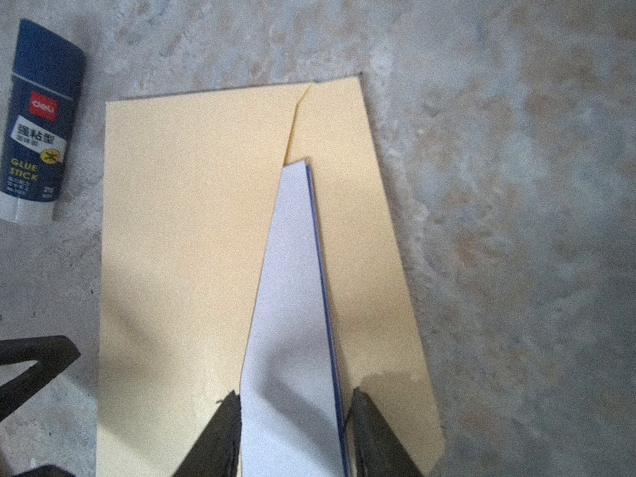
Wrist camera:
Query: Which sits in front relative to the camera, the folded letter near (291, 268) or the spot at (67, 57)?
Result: The folded letter near (291, 268)
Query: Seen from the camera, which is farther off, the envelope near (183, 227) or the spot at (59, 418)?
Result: The spot at (59, 418)
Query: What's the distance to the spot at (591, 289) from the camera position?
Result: 0.077 metres
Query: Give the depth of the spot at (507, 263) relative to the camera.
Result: 0.083 metres
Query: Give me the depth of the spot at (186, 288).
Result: 0.118 metres
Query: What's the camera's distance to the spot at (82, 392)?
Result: 0.149 metres
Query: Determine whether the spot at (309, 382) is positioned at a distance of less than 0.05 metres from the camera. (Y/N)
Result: N
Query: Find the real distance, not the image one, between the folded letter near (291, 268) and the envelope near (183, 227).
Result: 0.058 metres
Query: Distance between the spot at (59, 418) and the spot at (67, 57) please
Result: 0.207 metres
